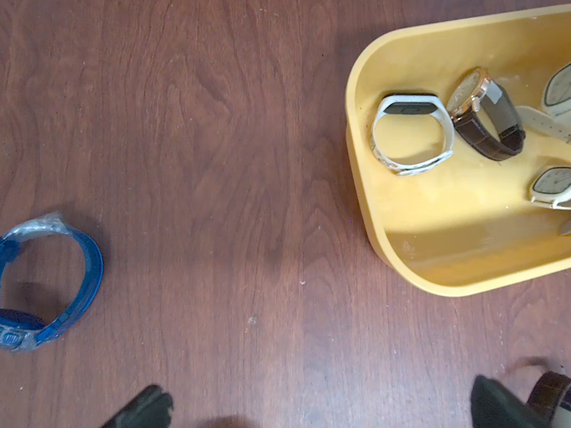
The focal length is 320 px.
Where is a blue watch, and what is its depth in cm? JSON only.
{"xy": [13, 330], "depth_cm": 18.8}
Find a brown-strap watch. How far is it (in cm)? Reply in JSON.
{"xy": [478, 94], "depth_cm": 25.2}
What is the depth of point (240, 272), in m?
0.238
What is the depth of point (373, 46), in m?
0.212
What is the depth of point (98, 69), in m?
0.246
